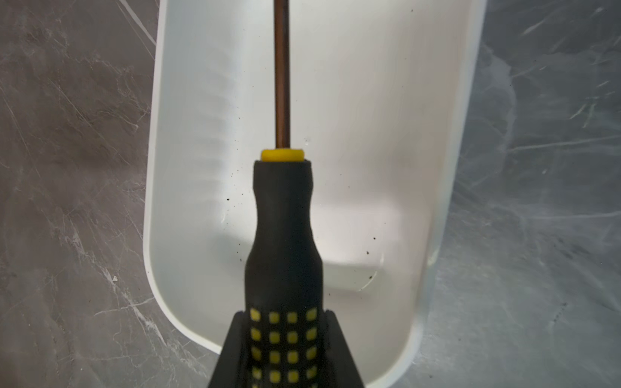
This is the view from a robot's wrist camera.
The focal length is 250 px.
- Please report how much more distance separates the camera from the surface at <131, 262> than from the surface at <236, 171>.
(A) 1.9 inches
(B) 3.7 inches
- A
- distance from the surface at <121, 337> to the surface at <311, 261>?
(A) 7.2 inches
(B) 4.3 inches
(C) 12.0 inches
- C
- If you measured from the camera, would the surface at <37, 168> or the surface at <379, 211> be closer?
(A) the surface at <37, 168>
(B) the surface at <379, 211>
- B
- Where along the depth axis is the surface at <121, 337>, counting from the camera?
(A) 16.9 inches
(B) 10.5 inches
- B
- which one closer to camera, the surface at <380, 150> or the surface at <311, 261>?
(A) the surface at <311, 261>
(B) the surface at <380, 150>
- A
